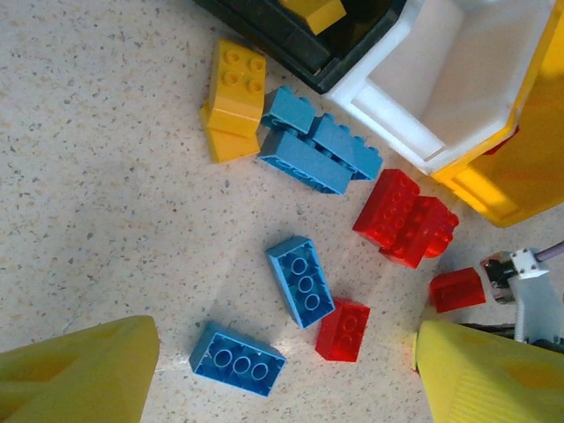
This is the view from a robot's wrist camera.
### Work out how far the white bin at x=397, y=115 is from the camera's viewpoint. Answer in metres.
0.258 metres

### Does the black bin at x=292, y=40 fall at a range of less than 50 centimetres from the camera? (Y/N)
Y

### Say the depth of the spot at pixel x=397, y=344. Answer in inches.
13.4 inches

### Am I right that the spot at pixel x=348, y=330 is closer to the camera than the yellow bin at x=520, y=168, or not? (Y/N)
Y

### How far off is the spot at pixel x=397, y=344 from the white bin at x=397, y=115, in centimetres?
22.2 centimetres

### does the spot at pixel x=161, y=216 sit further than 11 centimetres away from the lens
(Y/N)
Y

